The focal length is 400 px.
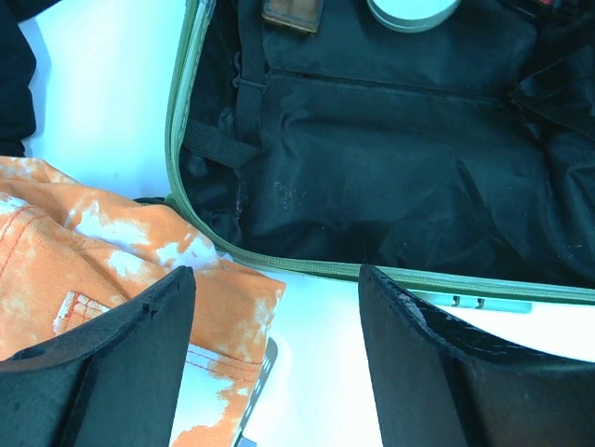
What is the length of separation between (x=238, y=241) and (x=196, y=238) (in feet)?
0.326

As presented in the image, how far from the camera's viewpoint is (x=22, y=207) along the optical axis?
183mm

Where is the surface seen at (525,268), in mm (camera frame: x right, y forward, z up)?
(187, 336, -37)

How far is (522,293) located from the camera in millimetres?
244

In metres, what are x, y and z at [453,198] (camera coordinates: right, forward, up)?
(0.132, 0.347, 0.021)

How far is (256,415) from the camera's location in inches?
12.56

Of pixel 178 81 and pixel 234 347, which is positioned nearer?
pixel 234 347

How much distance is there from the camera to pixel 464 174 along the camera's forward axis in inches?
13.95

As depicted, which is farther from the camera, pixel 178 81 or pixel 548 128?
pixel 548 128

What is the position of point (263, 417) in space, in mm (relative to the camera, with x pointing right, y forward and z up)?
(-27, 319, -155)

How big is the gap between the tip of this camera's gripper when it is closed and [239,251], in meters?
0.092

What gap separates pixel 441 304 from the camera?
27.0 cm

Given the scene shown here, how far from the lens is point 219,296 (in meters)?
0.189

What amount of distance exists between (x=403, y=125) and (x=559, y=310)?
21.4 centimetres

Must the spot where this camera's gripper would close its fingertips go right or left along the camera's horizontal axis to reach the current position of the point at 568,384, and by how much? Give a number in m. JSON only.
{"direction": "right", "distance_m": 0.038}

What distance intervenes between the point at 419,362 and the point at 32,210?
18.5 cm

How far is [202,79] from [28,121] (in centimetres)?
17.6

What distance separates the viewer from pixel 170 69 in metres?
0.380

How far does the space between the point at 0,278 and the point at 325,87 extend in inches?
11.92

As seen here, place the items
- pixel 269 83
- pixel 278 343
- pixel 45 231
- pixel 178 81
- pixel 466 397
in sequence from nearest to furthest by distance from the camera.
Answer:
pixel 466 397
pixel 45 231
pixel 178 81
pixel 278 343
pixel 269 83

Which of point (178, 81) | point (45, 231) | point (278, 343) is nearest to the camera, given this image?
point (45, 231)

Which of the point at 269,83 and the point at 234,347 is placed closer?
the point at 234,347

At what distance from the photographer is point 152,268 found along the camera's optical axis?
0.185 meters

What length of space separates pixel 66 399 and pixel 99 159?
13.40 inches

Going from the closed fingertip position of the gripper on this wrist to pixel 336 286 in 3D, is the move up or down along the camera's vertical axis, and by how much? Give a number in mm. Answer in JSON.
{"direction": "down", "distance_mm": 35}

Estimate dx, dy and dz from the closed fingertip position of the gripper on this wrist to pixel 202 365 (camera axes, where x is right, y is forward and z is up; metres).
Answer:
(-0.036, 0.037, -0.047)

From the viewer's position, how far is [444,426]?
73 mm
